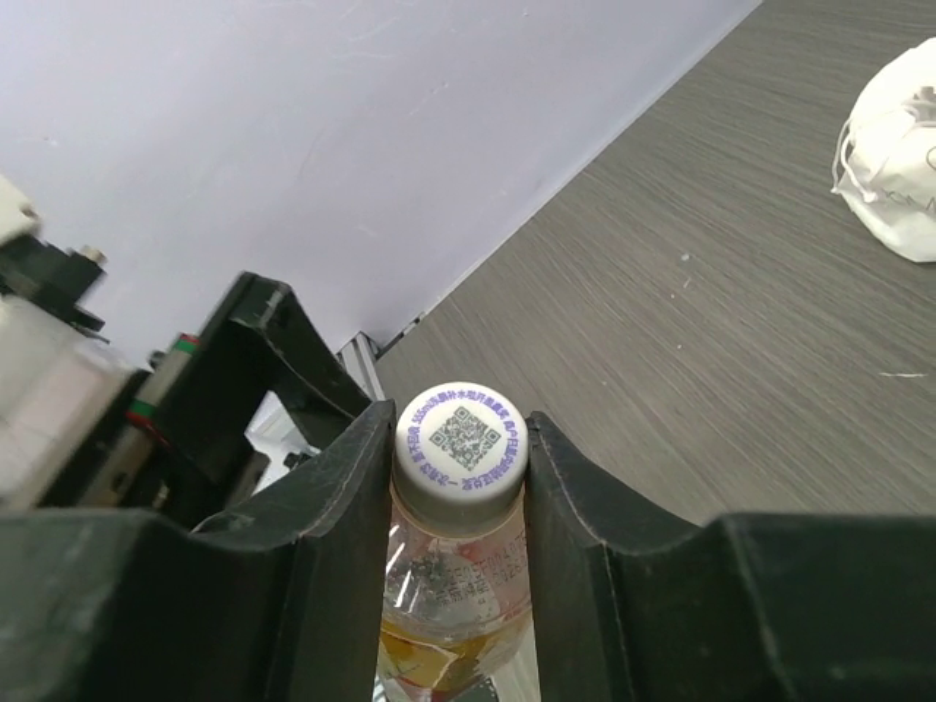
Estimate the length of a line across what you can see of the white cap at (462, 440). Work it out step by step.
Actual span: about 3.4 cm
Opposite edges: (452, 534), (469, 382)
Span in the image = sqrt((469 - 452)^2 + (534 - 382)^2) = 153 px
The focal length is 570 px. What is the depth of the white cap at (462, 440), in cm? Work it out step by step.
Distance from the camera = focal length * actual span / span in the image = 570 * 3.4 / 153 = 12.7 cm
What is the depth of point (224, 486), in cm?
21.9
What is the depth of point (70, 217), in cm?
60.3
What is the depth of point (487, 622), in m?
0.14
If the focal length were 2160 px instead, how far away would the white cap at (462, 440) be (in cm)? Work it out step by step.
Distance from the camera = focal length * actual span / span in the image = 2160 * 3.4 / 153 = 48.0 cm
